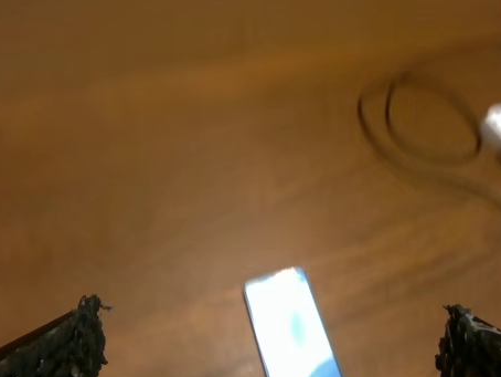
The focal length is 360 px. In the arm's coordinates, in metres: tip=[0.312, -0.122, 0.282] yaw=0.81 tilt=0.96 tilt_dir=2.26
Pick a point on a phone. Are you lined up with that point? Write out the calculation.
Phone: pixel (304, 375)
Where the gripper would land if lowered vertically: (222, 373)
Error right in the picture ≈ 0.083 m
Error up in the picture ≈ -0.001 m
Picture right, in the arm's axes = (cos(yaw), sin(yaw)) = (cos(0.81), sin(0.81)) = (0.689, 0.724)
Picture up, in the arm's axes = (-sin(yaw), cos(yaw)) = (-0.724, 0.689)
Move = error right * picture right + error up * picture up = 0.083 * (0.689, 0.724) + (-0.001) * (-0.724, 0.689) = (0.058, 0.059) m
New position = tip + move = (0.312, -0.122) + (0.058, 0.059) = (0.370, -0.063) m
Distance to move = sqrt(0.058^2 + 0.059^2) = 0.083 m
Lined up (within 0.02 m)? 0.083 >= 0.02, so no
